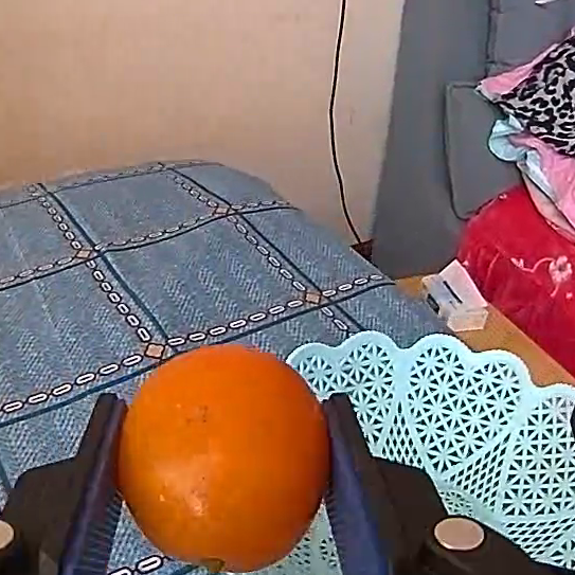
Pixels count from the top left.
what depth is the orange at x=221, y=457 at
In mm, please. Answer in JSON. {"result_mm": 96}
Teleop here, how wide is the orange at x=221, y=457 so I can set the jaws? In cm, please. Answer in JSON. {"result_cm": 3.6}
